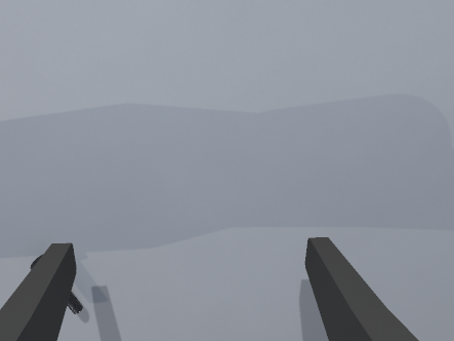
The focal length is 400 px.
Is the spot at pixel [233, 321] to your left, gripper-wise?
nope
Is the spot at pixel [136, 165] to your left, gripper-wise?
yep
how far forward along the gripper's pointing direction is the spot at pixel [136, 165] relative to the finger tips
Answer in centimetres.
The spot at pixel [136, 165] is 1.8 centimetres ahead.
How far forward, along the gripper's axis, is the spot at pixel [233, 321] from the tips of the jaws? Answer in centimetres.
Approx. 1.7 centimetres.
